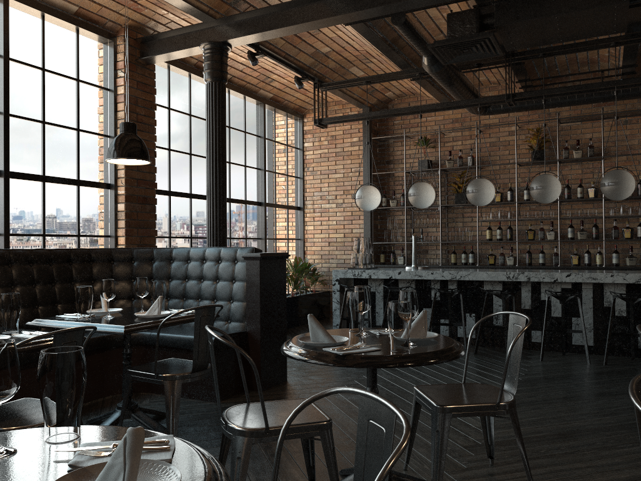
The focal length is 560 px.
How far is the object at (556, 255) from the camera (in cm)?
799.1
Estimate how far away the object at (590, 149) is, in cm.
779.4
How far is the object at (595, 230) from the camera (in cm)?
776.2
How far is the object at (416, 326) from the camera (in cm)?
266.3
